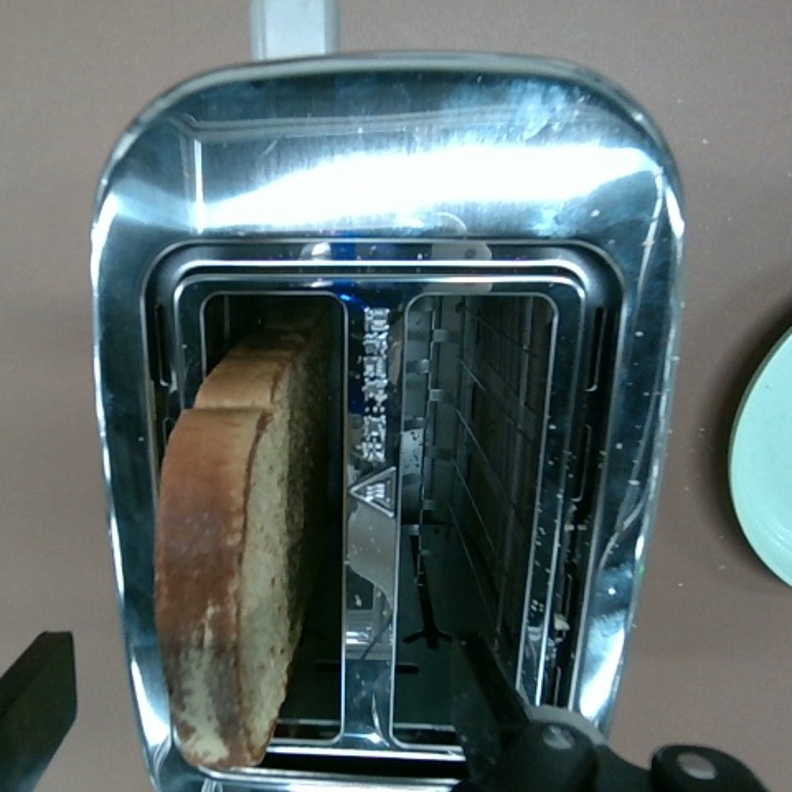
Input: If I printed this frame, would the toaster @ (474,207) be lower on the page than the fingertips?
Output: No.
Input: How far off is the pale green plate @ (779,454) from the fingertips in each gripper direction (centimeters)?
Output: Approximately 26 cm to the right, 2 cm up and 18 cm forward.
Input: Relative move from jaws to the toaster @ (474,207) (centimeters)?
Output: The toaster is 5 cm to the right, 11 cm up and 1 cm back.
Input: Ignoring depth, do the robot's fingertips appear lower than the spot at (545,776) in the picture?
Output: No.
